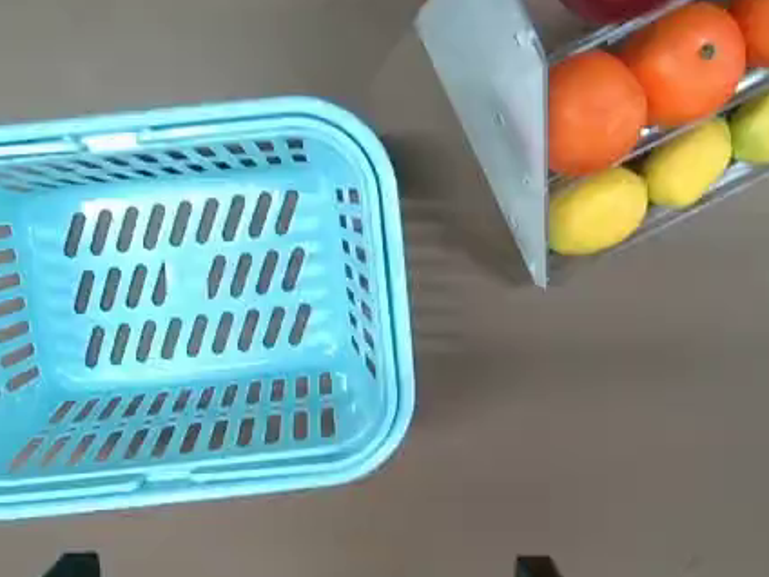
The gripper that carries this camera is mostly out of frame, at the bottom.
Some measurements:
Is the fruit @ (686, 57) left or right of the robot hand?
Looks like right.
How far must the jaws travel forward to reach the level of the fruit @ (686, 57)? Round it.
Estimated 0.29 meters.
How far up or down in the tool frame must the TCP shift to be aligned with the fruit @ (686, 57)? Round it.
Go 0.19 meters up.
